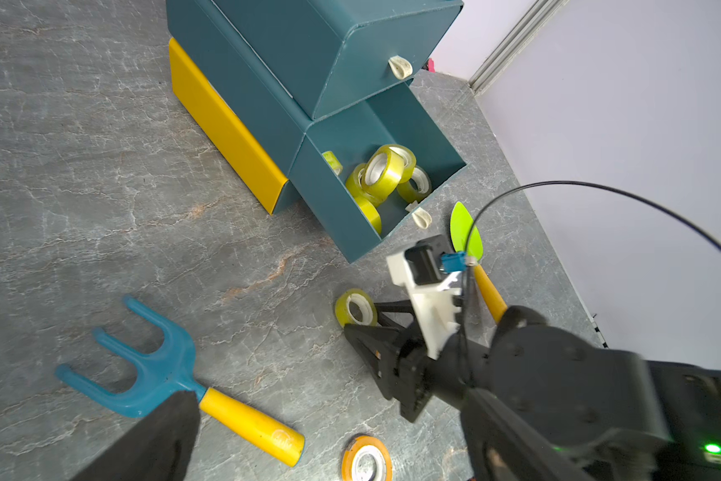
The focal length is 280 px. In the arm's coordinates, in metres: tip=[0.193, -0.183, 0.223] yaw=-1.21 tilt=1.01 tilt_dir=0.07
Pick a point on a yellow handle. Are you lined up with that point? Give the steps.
Yellow handle: pixel (252, 426)
Spot straight below the gripper: (237, 404)
Error right in the image ≈ 0.014 m
Error up in the image ≈ -0.017 m
Image right, in the arm's axes = (cos(yaw), sin(yaw)) = (cos(-1.21), sin(-1.21)) = (0.353, -0.936)
Image up, in the arm's axes = (-sin(yaw), cos(yaw)) = (0.936, 0.353)
Move = error right * image right + error up * image up = 0.014 * (0.353, -0.936) + (-0.017) * (0.936, 0.353) = (-0.011, -0.019) m
New position = tip + move = (0.193, -0.183) + (-0.011, -0.019) = (0.182, -0.202) m
Distance to move = sqrt((-0.011)^2 + (-0.019)^2) = 0.022 m
Lined up (within 0.02 m)? 0.022 >= 0.02, so no
